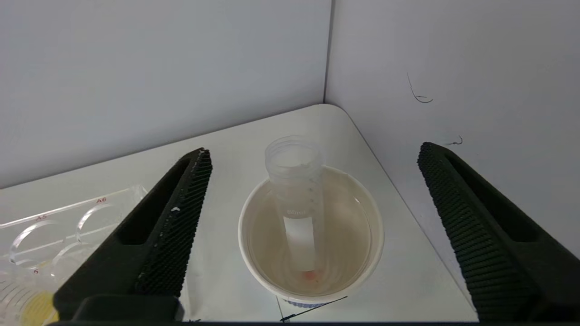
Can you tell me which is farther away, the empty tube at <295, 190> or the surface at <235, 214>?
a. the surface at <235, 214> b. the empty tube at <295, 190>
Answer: a
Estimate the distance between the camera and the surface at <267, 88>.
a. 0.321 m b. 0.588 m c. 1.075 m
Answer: a
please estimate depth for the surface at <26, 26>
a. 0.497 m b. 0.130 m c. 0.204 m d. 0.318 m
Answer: c
